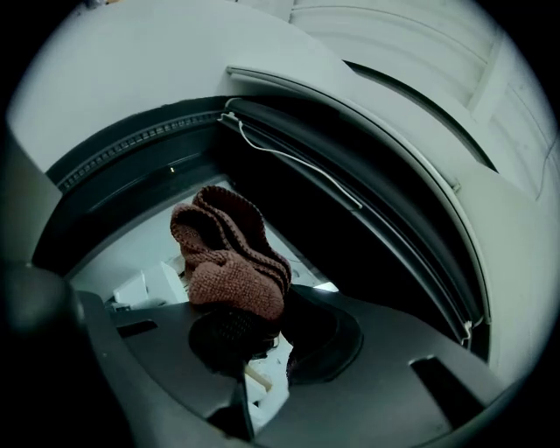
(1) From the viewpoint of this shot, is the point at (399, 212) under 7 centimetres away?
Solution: No
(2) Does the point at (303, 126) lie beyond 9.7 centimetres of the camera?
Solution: Yes
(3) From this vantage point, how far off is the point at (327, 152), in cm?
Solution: 17.8 centimetres
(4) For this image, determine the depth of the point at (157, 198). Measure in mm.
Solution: 256 millimetres
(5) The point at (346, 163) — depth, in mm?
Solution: 169 millimetres
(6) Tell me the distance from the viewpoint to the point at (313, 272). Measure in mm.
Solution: 336 millimetres
